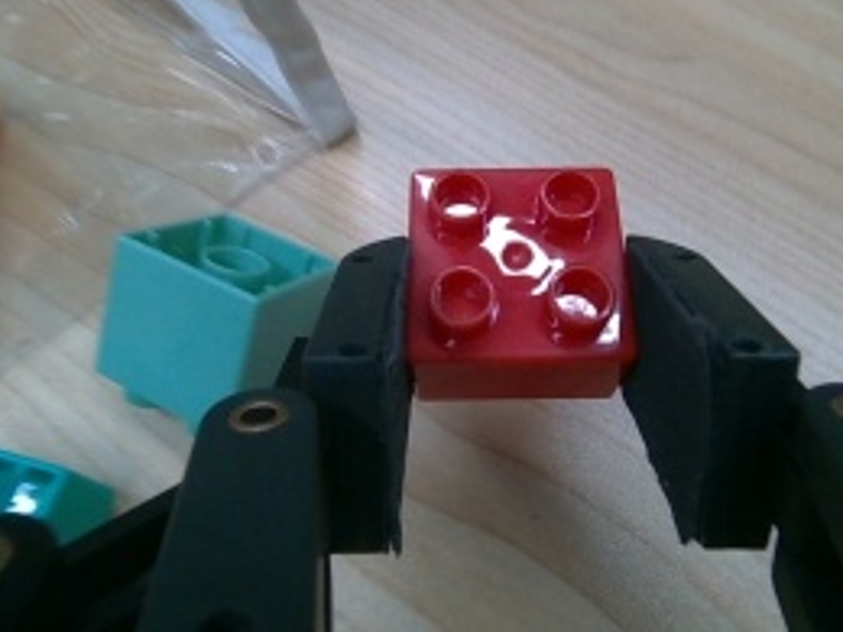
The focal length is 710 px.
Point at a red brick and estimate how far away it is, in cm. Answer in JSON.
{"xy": [520, 280], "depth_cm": 9.6}
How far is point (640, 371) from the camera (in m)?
0.092
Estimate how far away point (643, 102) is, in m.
0.176
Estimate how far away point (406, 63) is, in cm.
18.6
